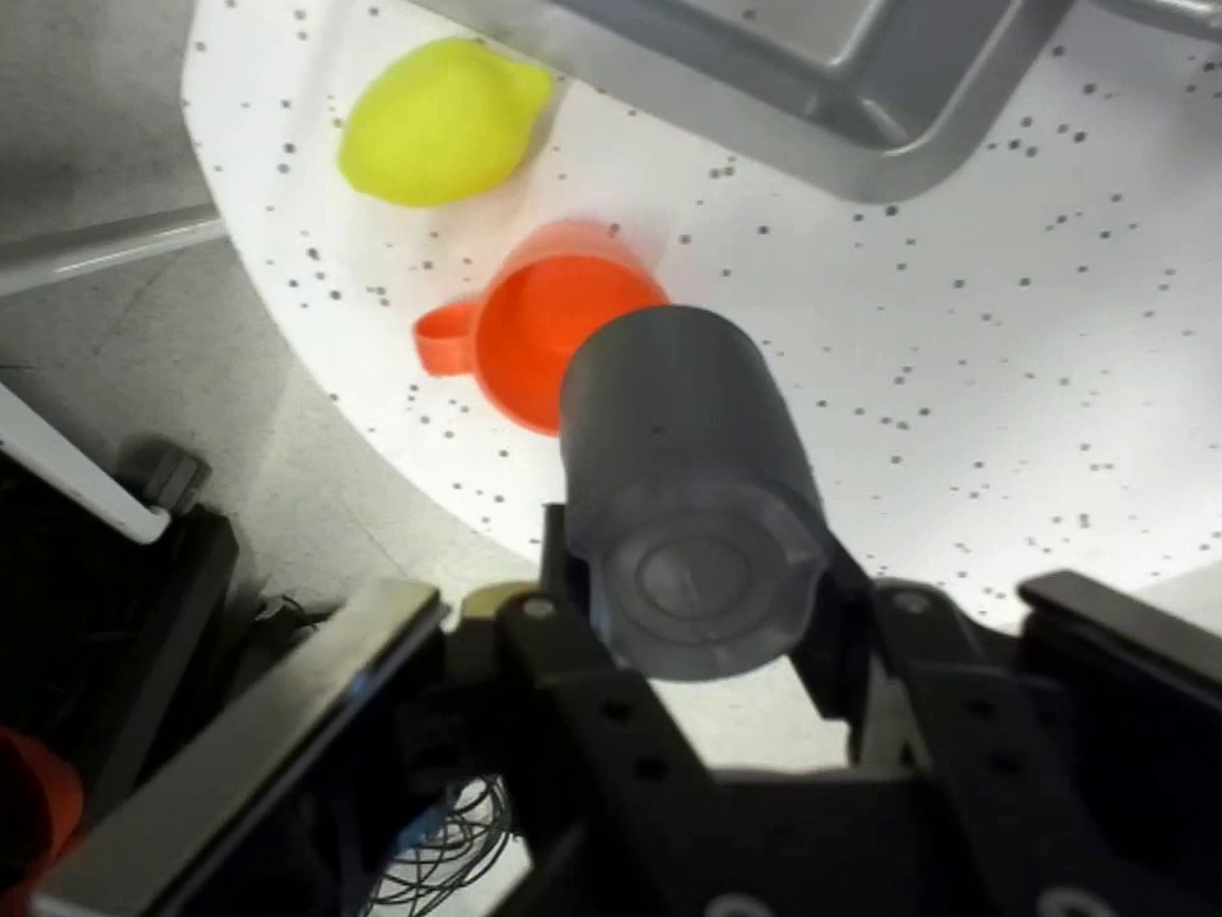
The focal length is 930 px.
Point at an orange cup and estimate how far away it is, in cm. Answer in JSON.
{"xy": [544, 317], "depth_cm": 29.0}
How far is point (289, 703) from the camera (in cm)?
10.2
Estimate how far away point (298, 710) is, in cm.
10.1
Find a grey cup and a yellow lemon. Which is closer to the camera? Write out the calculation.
Grey cup: at (689, 408), depth ~ 15.6 cm
Yellow lemon: at (443, 124), depth ~ 23.1 cm
Depths: 15.6 < 23.1
Answer: grey cup
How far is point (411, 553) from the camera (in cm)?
103.3
